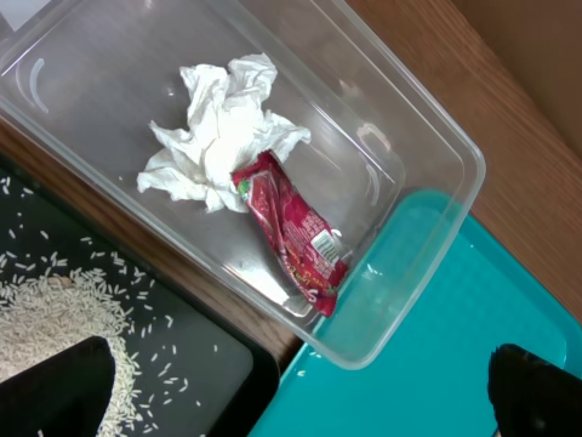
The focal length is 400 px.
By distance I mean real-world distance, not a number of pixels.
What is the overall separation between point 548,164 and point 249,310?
390 millimetres

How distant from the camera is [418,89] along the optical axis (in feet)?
0.900

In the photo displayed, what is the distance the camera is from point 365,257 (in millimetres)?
351

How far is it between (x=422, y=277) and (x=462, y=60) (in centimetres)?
28.6

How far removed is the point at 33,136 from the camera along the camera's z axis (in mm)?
282

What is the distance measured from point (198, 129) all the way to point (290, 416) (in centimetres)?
24.4

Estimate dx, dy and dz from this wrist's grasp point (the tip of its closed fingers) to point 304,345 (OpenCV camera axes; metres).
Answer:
(0.010, 0.074, 0.239)

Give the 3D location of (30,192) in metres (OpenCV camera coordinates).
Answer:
(-0.183, -0.018, 0.280)

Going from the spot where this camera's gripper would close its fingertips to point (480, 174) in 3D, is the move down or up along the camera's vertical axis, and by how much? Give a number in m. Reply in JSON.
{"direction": "up", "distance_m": 0.066}

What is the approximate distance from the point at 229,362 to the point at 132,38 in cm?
26.7

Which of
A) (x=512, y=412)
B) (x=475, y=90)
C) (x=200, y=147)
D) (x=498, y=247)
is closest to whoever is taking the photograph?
(x=512, y=412)

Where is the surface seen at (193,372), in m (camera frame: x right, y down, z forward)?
(-0.076, 0.120, 0.308)

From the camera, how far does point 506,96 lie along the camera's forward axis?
44.1 centimetres

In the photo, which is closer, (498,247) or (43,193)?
(43,193)

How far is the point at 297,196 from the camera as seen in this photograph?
0.300 metres

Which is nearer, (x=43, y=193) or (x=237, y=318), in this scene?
(x=43, y=193)

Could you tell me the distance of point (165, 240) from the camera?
309 millimetres

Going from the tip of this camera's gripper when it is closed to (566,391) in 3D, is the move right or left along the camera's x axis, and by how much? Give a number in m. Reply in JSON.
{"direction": "right", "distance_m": 0.047}

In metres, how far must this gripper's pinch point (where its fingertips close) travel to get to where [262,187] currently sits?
0.197

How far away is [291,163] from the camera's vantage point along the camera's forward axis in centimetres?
34.4

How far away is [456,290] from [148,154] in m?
0.318

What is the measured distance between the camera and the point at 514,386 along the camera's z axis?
83 millimetres

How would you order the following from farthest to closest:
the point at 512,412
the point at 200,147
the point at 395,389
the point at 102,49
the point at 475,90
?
the point at 475,90 → the point at 395,389 → the point at 102,49 → the point at 200,147 → the point at 512,412

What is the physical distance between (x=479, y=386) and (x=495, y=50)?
36.9 cm

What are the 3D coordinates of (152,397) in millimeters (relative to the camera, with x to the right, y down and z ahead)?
(-104, 135, 297)

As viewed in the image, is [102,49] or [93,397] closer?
[93,397]

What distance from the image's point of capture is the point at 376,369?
360mm
